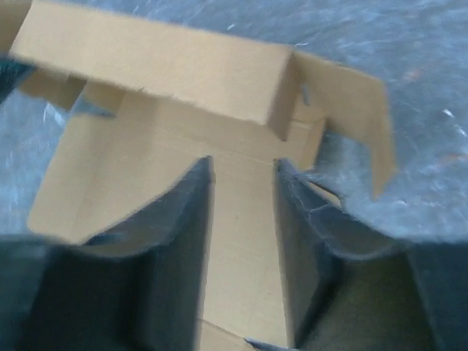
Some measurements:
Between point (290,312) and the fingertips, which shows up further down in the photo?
Point (290,312).
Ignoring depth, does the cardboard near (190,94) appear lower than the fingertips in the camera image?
No.
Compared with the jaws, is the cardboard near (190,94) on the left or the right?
Left.
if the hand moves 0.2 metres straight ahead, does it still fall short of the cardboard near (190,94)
No
